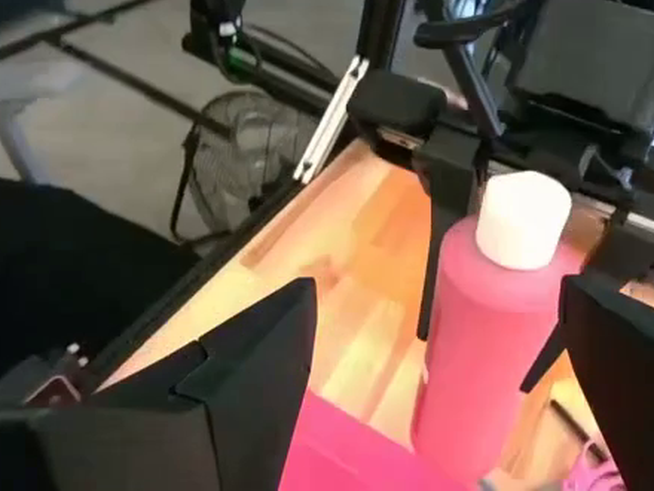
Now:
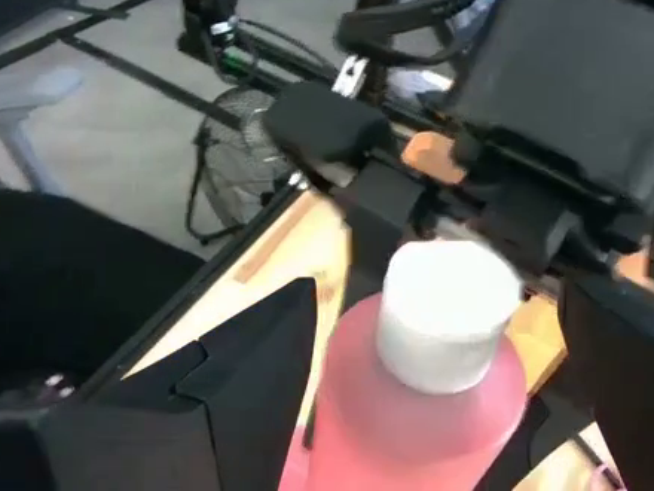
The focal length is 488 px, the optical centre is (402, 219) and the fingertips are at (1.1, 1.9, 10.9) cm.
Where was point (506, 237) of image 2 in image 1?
[548, 169]
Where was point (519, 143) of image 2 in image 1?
[559, 101]
